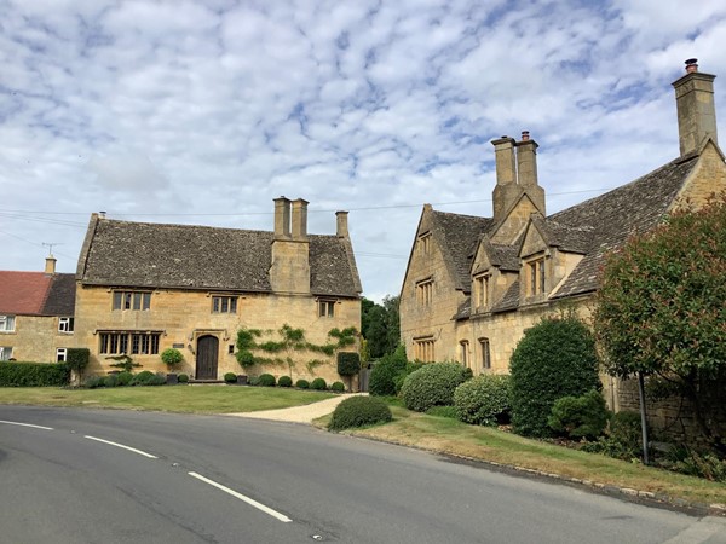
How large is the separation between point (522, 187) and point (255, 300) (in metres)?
20.1

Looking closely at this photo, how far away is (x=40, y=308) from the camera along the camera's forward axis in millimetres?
46562

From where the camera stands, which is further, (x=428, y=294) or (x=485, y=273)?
(x=428, y=294)

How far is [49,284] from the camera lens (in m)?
49.3

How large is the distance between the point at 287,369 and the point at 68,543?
33515mm

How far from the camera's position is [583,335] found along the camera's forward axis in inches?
660

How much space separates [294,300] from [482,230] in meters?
16.1

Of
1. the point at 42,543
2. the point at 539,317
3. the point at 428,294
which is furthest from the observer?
the point at 428,294

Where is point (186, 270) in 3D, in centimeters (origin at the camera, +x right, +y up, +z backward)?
(-1149, 12, -3909)

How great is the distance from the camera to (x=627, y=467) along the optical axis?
39.2 feet

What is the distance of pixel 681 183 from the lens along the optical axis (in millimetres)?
17797

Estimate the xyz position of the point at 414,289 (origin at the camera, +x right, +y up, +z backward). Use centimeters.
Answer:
(262, -89, -3055)

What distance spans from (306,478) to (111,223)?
3464 cm

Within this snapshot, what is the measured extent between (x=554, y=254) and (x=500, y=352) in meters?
4.61

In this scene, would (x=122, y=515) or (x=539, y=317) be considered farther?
(x=539, y=317)

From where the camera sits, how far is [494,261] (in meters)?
23.2

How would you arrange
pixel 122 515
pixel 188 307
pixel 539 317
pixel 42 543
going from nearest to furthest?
pixel 42 543 < pixel 122 515 < pixel 539 317 < pixel 188 307

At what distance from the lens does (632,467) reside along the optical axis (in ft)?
39.3

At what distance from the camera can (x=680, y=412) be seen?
575 inches

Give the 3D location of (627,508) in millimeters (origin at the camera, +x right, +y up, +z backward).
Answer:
(3879, -3471, -8789)

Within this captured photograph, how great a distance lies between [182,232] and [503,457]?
110ft

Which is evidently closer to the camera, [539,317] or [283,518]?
[283,518]

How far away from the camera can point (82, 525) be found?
23.9 ft
